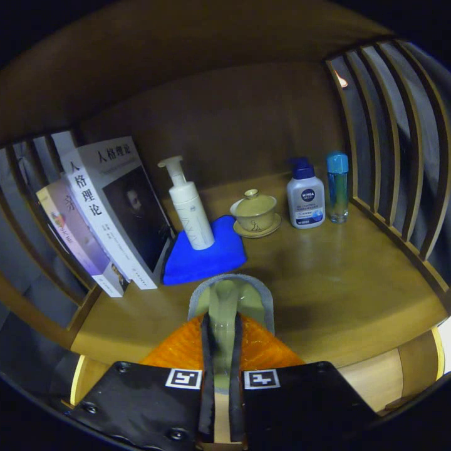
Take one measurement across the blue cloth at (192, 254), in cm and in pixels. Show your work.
Actual size ≈ 12.9 cm
Edges: (166, 263), (241, 238)
Size in pixels = sqrt((241 - 166)^2 + (263 - 238)^2) = 79 px
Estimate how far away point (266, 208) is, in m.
0.318
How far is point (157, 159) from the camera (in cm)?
35.6
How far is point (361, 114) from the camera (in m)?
0.219
